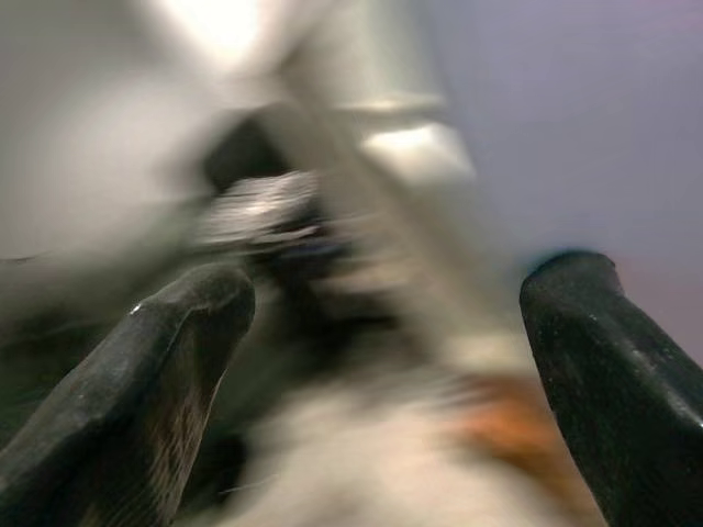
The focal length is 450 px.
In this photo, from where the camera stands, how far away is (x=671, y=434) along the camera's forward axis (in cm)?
5.5

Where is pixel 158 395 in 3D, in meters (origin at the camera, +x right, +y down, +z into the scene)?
(-0.026, 0.019, 0.061)

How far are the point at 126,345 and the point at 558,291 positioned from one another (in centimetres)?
7.1

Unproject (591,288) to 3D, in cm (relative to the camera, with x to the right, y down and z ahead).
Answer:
(4.2, 0.5, 7.5)

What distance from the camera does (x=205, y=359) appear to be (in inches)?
2.98

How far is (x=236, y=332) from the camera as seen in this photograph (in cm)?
8.7

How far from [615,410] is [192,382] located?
0.212 feet

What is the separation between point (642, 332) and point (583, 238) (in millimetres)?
28

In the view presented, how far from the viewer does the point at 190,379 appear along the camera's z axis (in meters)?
0.070

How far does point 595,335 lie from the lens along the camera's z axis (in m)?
0.066

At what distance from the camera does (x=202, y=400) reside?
7.7cm

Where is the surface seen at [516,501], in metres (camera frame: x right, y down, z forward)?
(0.314, 0.456, 0.818)

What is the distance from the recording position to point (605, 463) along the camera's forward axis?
67 mm

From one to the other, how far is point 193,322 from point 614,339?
0.064m

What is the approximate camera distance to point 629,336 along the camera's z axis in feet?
0.207

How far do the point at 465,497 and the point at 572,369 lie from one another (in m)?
0.905

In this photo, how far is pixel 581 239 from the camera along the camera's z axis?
0.088 meters

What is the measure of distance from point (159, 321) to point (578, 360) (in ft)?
0.217
